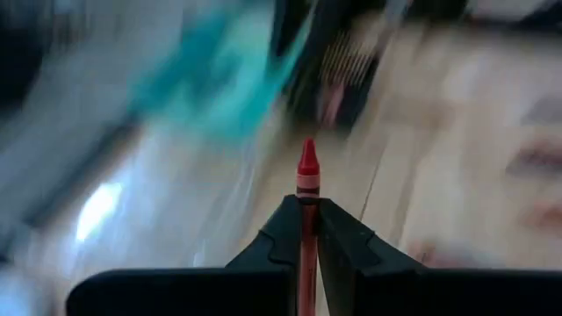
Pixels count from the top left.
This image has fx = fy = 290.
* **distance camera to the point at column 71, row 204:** 0.37 m
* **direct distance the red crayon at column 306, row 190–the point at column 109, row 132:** 0.41 m
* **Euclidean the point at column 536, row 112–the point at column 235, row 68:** 0.44 m
